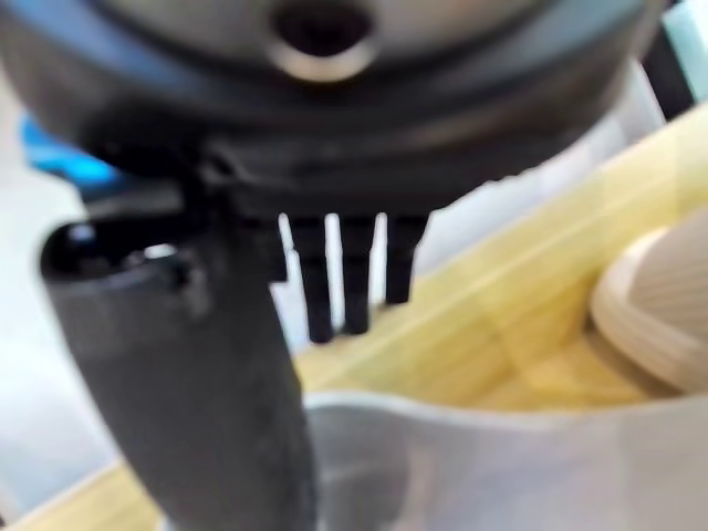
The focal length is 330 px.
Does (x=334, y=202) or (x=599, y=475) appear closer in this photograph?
(x=334, y=202)

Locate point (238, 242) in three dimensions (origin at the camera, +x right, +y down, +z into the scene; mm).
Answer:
(-23, -6, 67)

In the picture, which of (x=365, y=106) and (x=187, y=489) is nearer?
(x=365, y=106)

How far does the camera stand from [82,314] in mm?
56

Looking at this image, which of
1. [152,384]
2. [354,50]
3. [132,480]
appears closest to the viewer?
[354,50]

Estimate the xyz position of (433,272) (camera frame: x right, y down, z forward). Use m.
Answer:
(0.047, -0.001, 0.196)

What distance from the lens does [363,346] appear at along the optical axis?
0.635ft

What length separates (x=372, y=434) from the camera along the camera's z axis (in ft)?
0.541

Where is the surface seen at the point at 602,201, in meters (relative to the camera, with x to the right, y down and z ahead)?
(0.147, -0.043, 0.197)

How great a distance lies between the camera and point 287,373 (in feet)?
0.277

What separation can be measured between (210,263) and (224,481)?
5.4 centimetres

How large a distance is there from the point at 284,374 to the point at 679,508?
14.2cm

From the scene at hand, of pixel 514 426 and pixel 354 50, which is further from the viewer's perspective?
pixel 514 426

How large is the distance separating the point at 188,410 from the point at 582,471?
140 mm

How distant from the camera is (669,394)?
0.466 feet

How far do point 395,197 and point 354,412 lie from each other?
0.137 meters

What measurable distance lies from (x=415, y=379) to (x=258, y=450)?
13.2cm

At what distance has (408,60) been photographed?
0.041 m

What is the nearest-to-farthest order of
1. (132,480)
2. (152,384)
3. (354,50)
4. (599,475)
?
1. (354,50)
2. (152,384)
3. (599,475)
4. (132,480)

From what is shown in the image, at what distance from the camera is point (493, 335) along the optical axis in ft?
0.644

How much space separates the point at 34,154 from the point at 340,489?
0.570 feet

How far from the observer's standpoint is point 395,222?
0.357 ft

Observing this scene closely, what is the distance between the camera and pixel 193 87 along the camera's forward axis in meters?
0.041
